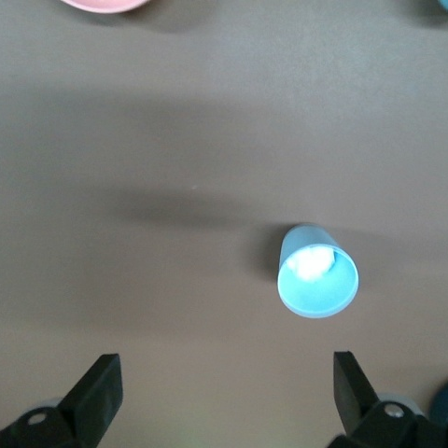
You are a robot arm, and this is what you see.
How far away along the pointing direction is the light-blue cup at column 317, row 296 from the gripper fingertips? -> 0.216 m.
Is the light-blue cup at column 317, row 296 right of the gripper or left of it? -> Right.
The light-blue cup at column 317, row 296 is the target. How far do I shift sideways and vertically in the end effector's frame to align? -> 0.082 m to the right, then 0.041 m down.
